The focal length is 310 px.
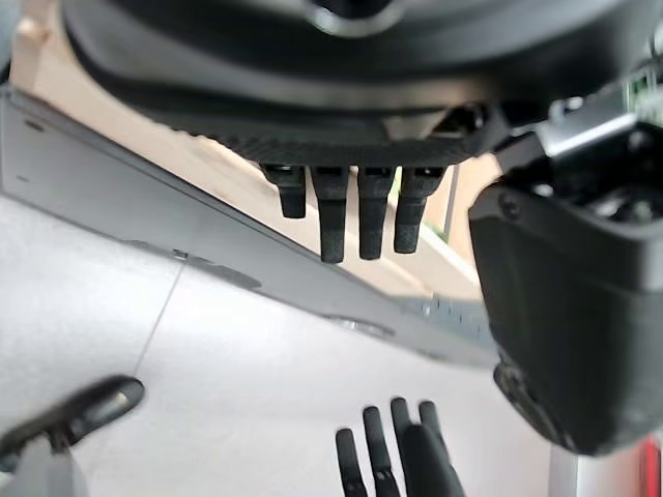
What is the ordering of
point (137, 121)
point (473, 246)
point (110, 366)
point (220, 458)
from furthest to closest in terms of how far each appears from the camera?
point (220, 458), point (110, 366), point (137, 121), point (473, 246)

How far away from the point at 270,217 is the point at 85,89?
0.458 ft

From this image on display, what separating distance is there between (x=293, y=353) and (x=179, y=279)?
0.327 metres

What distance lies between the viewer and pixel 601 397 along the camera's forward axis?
0.222 feet

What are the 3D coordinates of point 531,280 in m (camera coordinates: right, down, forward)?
(0.041, 0.005, 0.069)

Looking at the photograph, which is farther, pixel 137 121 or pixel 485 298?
pixel 137 121

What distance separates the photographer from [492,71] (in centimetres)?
4.7

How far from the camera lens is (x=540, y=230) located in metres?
0.063

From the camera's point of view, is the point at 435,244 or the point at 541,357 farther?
the point at 435,244

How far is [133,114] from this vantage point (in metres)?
0.181

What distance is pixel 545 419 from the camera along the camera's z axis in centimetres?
8.5

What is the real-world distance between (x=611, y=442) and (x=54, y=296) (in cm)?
63.4

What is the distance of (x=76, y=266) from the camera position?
1.589ft

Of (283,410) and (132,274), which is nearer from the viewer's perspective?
(132,274)

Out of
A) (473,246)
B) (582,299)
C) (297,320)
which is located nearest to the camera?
(582,299)

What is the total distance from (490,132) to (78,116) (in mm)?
241

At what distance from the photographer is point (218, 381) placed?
633mm

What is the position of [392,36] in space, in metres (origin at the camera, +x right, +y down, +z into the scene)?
(0.006, -0.030, 0.043)

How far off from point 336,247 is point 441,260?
161mm

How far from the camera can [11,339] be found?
42.8 centimetres

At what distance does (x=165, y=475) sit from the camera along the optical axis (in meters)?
0.555

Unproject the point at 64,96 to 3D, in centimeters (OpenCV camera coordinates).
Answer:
(-15.9, -9.0, 17.6)

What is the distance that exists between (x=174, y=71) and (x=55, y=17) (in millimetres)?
138
